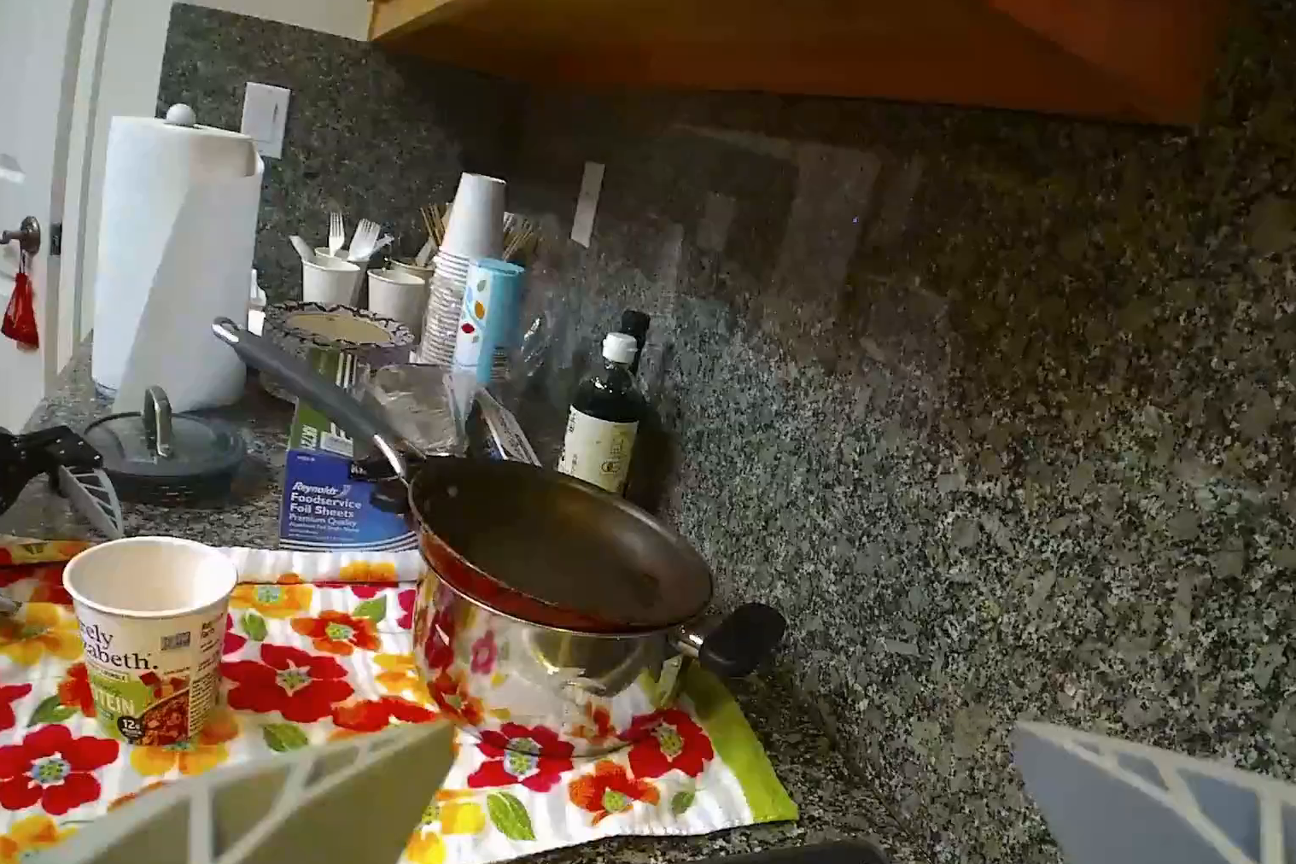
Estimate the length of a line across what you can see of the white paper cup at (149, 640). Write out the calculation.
Real size ≈ 7.3 cm
Opposite edges: (82, 640), (221, 640)
Apparent size = 221 - 82 = 139 px
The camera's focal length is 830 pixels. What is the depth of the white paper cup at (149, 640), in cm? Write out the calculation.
Depth = focal length × real size / apparent size = 830 × 7.3 / 139 = 43.6 cm
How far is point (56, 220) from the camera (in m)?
1.31
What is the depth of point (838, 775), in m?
0.59
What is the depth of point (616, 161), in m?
1.06
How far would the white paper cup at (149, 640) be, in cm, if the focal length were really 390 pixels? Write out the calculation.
Depth = focal length × real size / apparent size = 390 × 7.3 / 139 = 20.5 cm
